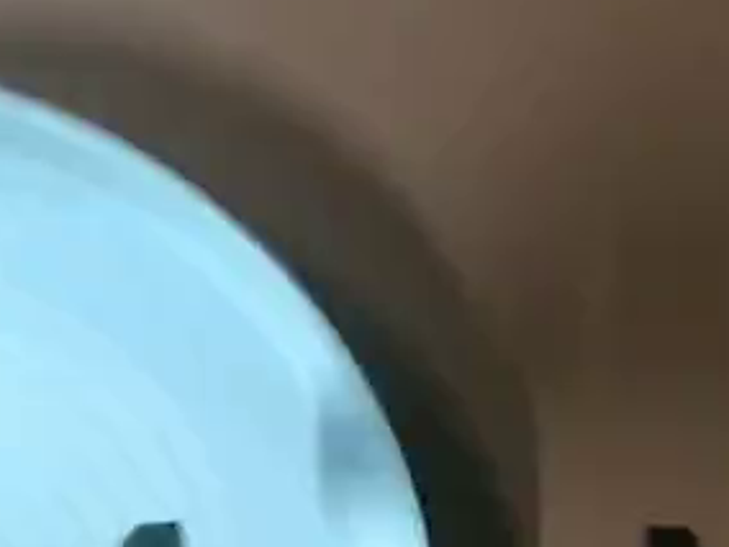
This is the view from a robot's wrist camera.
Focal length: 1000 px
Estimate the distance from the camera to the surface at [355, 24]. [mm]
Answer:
Somewhere near 163 mm.
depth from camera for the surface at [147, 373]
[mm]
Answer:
Its depth is about 177 mm.
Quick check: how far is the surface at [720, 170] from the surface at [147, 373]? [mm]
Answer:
Straight line: 104 mm.
